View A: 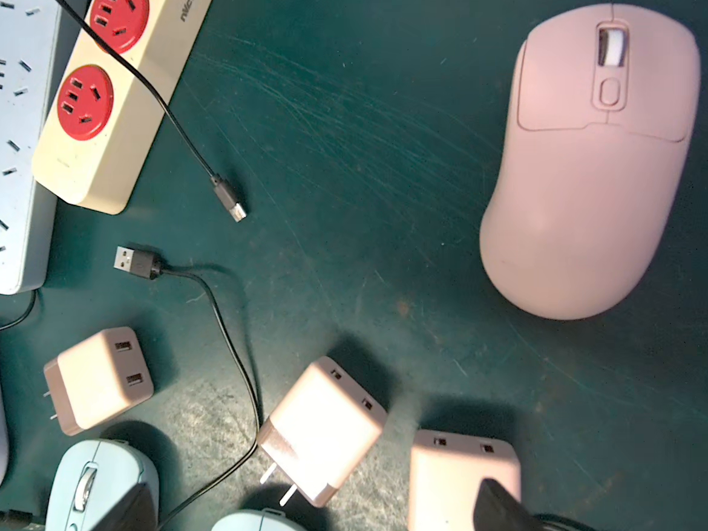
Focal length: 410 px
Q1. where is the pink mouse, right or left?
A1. Right

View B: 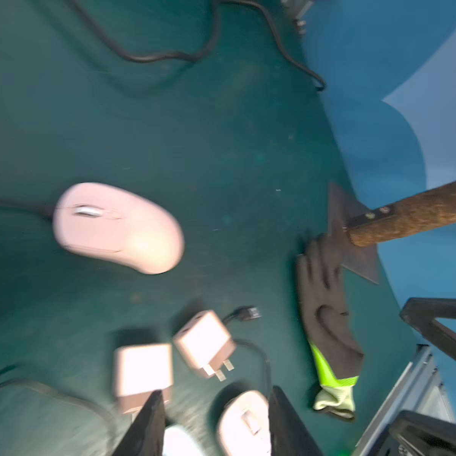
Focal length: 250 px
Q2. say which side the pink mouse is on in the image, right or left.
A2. Left

